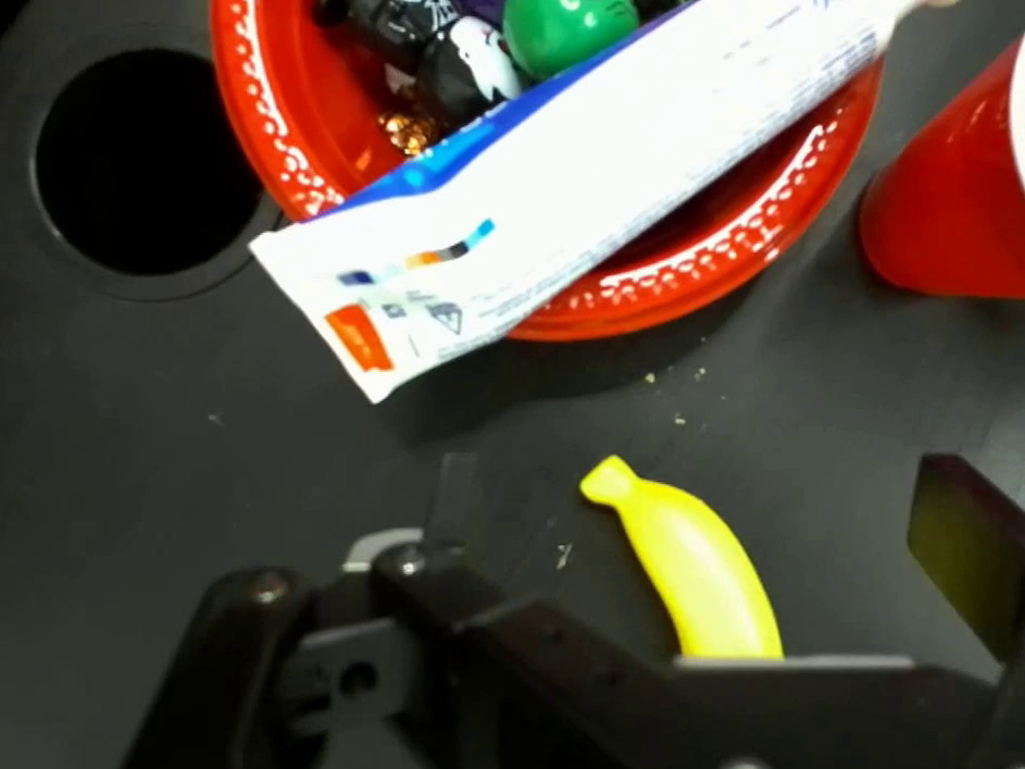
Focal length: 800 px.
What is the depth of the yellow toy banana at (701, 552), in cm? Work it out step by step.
Physical size ≈ 2.9 cm
Endpoints: (651, 583), (733, 533)
Size in pixels = √((733 - 651)² + (583 - 533)²) = 96 px
Depth = focal length × physical size / size in pixels = 800 × 2.9 / 96 = 24.2 cm
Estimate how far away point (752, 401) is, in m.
0.255
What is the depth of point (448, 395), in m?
0.254
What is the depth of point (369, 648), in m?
0.112
